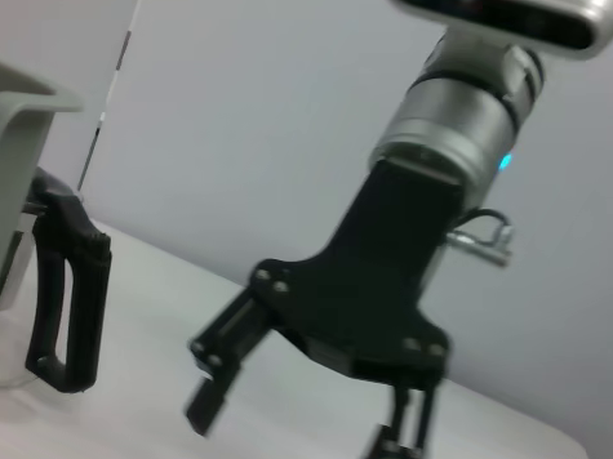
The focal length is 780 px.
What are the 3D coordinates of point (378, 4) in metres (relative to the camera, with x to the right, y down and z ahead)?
(0.072, -0.225, 0.802)

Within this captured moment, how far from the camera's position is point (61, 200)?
42.9 centimetres

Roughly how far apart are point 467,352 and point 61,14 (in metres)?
0.535

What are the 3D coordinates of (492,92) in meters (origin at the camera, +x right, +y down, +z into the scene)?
(0.087, -0.064, 0.377)

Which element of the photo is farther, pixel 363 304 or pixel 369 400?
pixel 369 400

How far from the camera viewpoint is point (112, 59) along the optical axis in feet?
2.767

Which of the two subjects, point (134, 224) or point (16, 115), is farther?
point (134, 224)

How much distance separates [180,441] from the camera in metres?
0.475

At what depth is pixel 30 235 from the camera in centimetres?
43.8

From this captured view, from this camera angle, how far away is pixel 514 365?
82.9cm

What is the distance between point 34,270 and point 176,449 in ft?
0.741

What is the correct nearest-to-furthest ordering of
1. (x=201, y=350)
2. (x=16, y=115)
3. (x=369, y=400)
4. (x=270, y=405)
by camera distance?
(x=16, y=115)
(x=201, y=350)
(x=270, y=405)
(x=369, y=400)

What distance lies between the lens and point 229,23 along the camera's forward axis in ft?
2.705

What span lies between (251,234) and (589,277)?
0.349 m

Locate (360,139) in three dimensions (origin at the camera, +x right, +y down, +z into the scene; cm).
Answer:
(5.6, -9.3, 82.5)

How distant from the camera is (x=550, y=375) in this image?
2.703ft

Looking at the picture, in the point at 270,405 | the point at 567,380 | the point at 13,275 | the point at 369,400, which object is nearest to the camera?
the point at 13,275

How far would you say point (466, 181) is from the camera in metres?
0.356

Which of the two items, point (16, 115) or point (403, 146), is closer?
point (16, 115)

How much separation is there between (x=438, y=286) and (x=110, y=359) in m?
0.398

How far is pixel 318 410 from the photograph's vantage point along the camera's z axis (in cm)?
60.4

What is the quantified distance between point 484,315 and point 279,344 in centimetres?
24.0

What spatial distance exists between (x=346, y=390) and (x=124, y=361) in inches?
8.00
